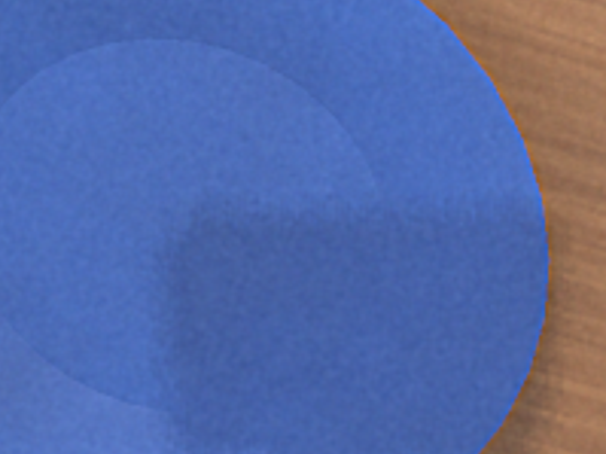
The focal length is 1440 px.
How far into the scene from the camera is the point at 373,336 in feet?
1.192

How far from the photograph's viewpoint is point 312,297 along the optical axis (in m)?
0.362

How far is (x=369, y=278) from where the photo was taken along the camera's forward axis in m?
0.358

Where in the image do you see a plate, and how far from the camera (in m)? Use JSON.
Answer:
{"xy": [159, 230], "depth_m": 0.359}

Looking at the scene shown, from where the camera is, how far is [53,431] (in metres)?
0.384
